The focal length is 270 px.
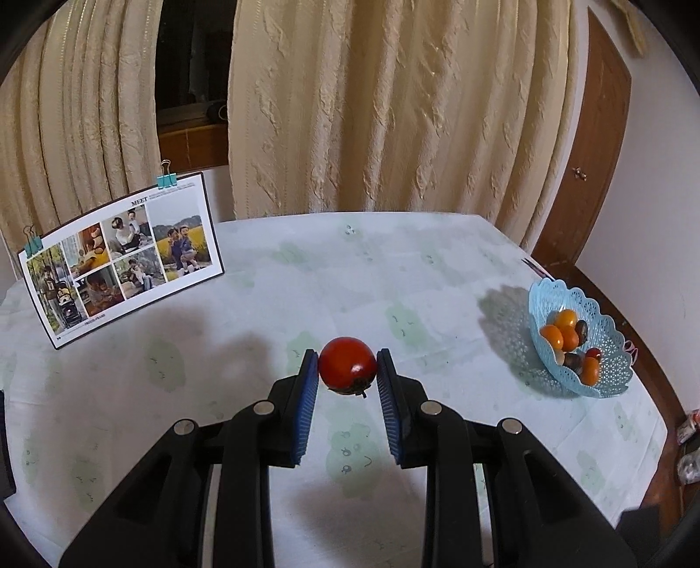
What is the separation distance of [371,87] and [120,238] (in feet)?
1.850

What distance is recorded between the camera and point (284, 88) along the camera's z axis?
45.9 cm

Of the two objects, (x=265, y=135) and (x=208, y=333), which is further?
(x=265, y=135)

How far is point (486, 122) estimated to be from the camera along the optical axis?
61.9cm

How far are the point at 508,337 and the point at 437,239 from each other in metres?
0.235

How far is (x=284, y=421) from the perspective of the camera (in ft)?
0.245

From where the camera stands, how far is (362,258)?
40.4 centimetres

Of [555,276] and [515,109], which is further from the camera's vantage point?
[555,276]

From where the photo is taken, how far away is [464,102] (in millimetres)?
623

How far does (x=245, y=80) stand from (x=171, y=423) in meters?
0.610

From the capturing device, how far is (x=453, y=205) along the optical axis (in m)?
0.842

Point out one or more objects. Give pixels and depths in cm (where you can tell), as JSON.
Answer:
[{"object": "clipped photo card", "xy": [118, 258], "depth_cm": 24.0}, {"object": "red tomato", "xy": [348, 365], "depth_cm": 11.3}, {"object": "round table", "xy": [306, 284], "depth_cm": 34.7}, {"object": "wooden door", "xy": [586, 166]}, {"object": "light-blue lattice fruit basket", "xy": [613, 345]}]

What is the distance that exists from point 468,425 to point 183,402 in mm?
240

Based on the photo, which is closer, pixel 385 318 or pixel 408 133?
pixel 385 318

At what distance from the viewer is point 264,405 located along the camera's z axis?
0.252 feet

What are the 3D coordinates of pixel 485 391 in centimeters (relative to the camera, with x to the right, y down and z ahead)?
(14.6, 10.9, 24.4)

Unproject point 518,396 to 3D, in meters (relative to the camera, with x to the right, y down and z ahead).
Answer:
(0.191, 0.121, 0.239)

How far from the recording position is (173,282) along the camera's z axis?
30.0cm
